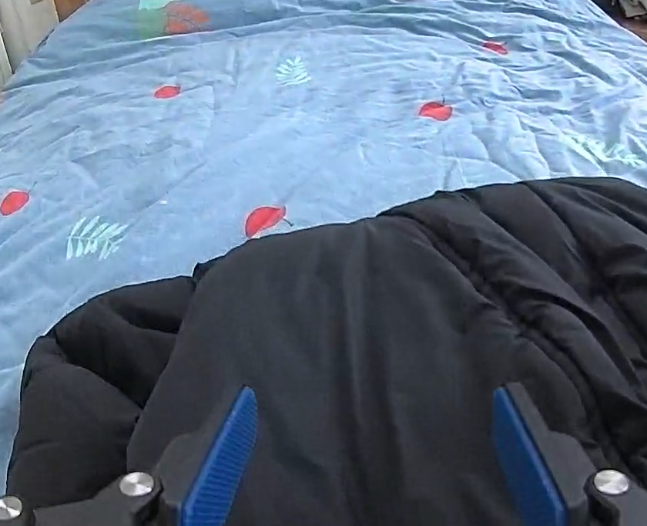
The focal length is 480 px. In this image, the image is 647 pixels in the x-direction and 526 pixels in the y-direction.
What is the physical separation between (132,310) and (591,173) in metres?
0.437

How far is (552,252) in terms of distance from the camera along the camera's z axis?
0.643 ft

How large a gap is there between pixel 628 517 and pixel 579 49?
2.753 feet

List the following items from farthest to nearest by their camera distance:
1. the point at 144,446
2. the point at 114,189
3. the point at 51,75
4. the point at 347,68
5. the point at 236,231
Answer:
the point at 51,75 > the point at 347,68 > the point at 114,189 > the point at 236,231 > the point at 144,446

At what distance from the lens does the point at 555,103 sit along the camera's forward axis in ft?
1.789

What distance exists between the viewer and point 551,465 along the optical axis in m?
0.074

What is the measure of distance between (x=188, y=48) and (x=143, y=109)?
0.892ft

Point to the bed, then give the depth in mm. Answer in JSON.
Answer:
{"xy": [305, 109], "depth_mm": 578}

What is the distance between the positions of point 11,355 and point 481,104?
1.916 ft

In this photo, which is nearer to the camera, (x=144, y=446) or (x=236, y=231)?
(x=144, y=446)

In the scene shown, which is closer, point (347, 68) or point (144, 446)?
point (144, 446)

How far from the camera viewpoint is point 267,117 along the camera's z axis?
1.868 feet

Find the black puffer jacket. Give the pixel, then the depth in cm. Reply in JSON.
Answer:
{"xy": [420, 318], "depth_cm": 18.1}

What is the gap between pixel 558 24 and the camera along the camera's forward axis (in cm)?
78.9

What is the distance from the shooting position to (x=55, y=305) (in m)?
0.370

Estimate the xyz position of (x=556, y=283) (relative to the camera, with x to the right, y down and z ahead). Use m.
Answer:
(0.095, 0.008, 0.177)

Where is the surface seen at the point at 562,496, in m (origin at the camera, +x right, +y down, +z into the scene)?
(0.039, 0.040, 0.065)

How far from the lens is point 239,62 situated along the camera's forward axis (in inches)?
29.27

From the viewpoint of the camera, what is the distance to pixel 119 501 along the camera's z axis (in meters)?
0.069
